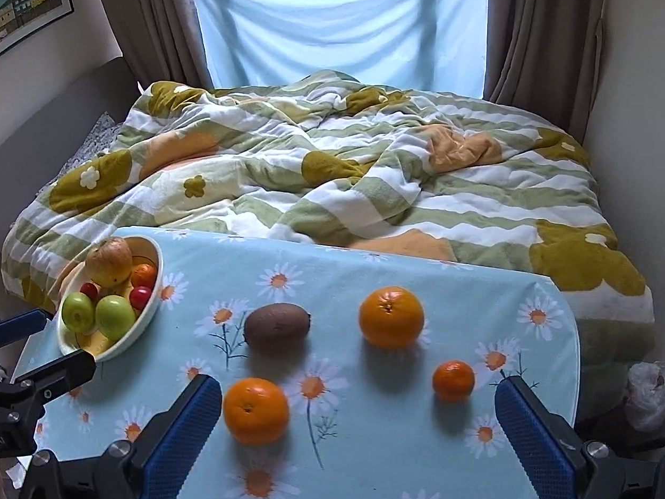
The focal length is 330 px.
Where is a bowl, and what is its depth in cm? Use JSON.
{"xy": [146, 251], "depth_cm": 38.9}
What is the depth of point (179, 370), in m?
0.306
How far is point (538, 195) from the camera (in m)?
0.670
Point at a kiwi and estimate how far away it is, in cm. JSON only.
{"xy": [279, 326], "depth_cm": 29.3}
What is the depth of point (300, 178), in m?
0.744
